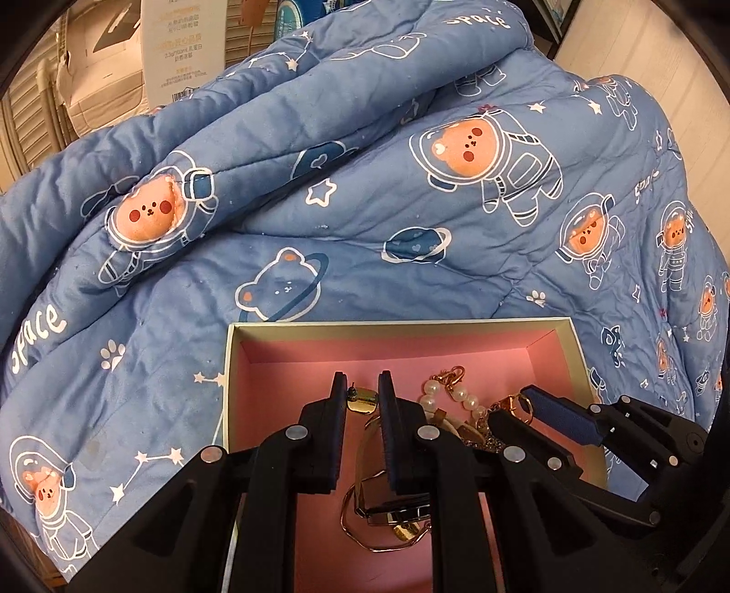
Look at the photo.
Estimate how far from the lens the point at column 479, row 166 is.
Looks like 15.3 centimetres.
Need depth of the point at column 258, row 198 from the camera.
The point at column 258, row 198 sits about 15.8 centimetres away.
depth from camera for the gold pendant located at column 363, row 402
The depth is 14.2 centimetres.
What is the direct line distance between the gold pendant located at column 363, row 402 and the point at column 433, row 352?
They're about 5.2 centimetres apart.
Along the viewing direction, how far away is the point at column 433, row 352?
Estimated at 16.3 centimetres.
